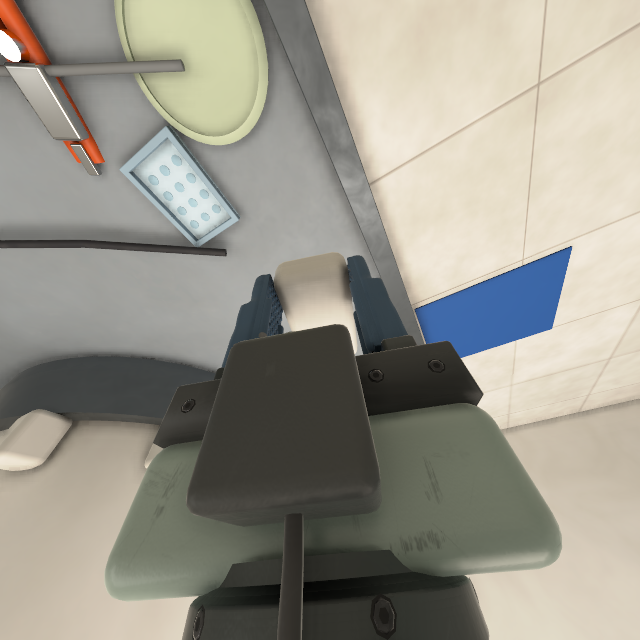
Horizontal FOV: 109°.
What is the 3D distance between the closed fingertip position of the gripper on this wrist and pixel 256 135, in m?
0.42

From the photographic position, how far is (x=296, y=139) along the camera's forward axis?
42.6 cm

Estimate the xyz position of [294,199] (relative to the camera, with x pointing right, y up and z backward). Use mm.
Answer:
(-56, 263, -495)

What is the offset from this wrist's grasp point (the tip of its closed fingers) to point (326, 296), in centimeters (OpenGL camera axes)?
(0.9, -1.0, 0.8)

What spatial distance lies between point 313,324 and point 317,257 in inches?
1.85

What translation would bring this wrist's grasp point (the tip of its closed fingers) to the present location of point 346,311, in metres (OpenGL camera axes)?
(0.024, -0.020, -0.003)

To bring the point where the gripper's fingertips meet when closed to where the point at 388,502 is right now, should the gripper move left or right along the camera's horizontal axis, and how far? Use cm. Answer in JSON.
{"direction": "right", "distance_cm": 1.9}

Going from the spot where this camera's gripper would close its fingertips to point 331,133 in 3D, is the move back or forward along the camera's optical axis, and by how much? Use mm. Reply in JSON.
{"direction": "forward", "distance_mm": 247}

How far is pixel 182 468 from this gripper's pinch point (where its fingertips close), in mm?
120

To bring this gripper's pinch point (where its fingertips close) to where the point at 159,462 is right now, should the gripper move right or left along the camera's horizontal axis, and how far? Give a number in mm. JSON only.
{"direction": "left", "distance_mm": 38}

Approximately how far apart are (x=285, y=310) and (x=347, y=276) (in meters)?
0.05

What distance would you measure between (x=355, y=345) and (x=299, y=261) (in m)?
0.08

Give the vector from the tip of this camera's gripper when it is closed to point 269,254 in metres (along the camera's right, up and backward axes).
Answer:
(-0.124, 0.141, -0.422)

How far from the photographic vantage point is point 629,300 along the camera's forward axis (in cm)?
78.9

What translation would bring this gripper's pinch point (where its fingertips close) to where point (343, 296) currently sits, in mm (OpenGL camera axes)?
(21, -10, 6)

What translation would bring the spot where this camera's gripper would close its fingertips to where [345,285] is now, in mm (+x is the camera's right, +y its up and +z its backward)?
(21, -3, 11)

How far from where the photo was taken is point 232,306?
68.3 cm

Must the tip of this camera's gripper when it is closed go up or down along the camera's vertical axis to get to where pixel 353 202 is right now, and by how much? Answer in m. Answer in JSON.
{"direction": "up", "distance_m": 0.225}

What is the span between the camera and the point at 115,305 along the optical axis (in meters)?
0.66

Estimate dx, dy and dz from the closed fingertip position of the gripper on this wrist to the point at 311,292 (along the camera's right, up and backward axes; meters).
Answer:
(0.000, -0.008, 0.010)
